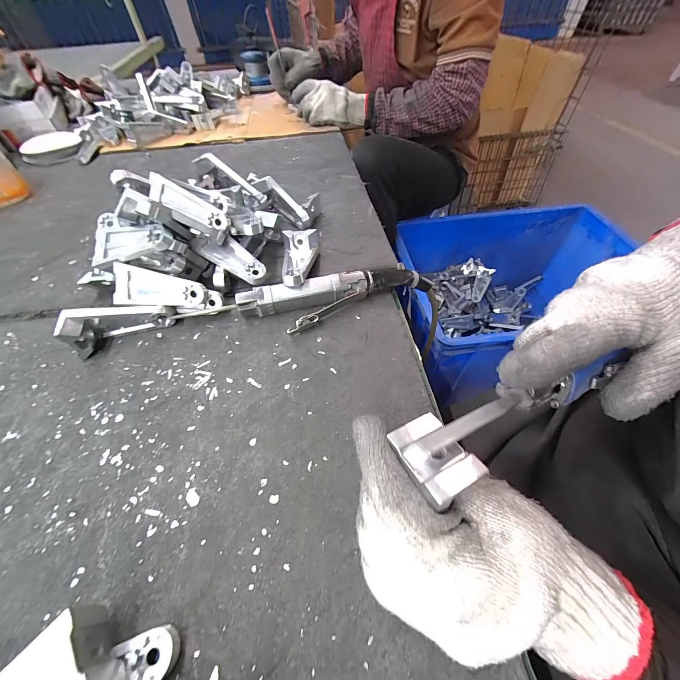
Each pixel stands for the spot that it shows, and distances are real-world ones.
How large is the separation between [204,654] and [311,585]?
71mm

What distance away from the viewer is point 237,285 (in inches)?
14.14

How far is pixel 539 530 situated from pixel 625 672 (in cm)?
6.4

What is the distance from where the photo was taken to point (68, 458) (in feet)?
0.81

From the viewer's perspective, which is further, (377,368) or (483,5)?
(483,5)

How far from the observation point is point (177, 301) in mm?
318

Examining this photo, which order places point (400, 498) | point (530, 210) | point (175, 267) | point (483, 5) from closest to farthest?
1. point (400, 498)
2. point (175, 267)
3. point (483, 5)
4. point (530, 210)

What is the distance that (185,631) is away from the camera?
184mm

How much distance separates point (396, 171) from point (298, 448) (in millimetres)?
556

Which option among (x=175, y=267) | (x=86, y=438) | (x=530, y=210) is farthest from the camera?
(x=530, y=210)

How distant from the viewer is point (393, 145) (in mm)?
625

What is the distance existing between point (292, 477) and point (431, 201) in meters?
0.79

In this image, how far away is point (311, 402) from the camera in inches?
10.81

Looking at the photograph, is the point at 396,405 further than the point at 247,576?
Yes

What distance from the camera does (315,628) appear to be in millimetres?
184

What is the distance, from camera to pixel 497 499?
0.16 meters

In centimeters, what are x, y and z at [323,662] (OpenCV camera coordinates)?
(-1.0, 19.1, 17.5)

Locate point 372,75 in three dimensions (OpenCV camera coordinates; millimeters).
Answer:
(79, -650, 725)

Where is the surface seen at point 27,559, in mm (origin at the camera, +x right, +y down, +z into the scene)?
(-219, 154, 207)

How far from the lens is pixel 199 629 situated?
0.18m

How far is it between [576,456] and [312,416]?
0.820ft

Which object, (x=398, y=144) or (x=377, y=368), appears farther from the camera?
(x=398, y=144)

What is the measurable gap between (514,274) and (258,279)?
0.88 metres
